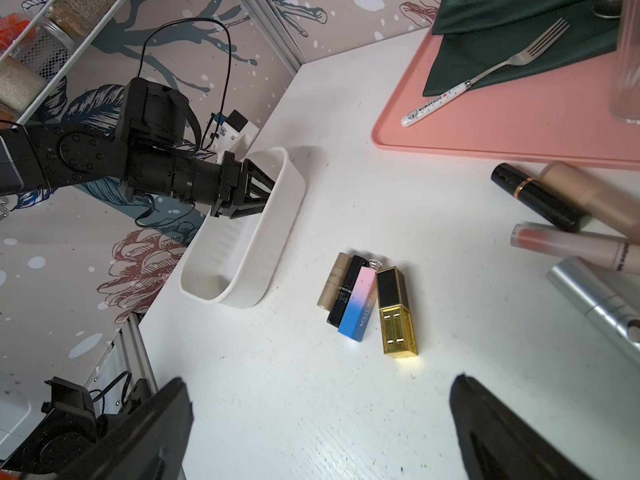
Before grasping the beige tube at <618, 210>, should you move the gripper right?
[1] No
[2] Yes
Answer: 2
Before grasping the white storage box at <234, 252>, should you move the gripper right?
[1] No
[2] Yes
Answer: 1
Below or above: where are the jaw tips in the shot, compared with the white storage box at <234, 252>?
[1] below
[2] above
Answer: 1
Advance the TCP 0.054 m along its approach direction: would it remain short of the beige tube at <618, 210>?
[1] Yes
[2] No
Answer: 1
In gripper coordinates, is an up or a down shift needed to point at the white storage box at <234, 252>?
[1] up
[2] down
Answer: 2
